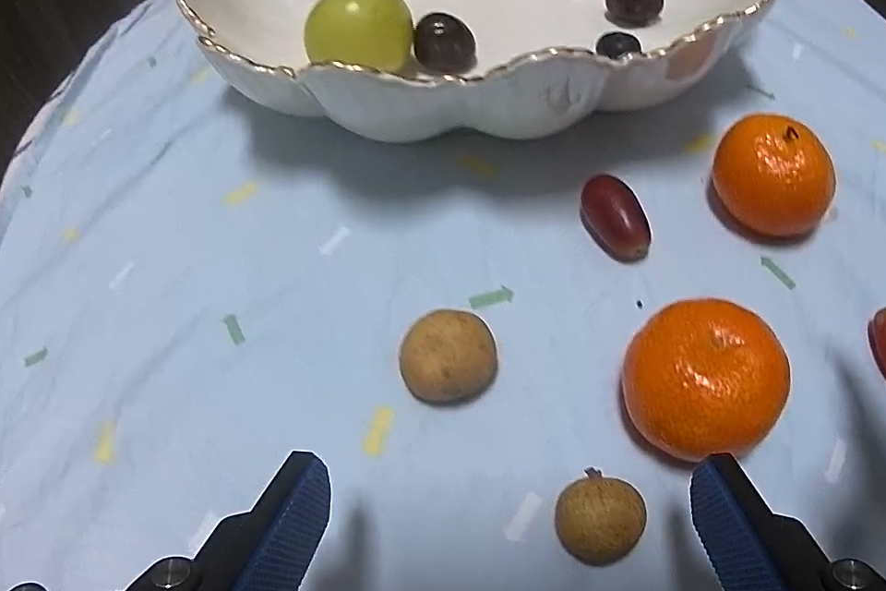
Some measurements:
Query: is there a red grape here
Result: yes
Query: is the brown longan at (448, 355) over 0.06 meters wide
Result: no
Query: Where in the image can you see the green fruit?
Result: (359, 27)
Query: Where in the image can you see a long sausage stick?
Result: I can't find the long sausage stick in this picture.
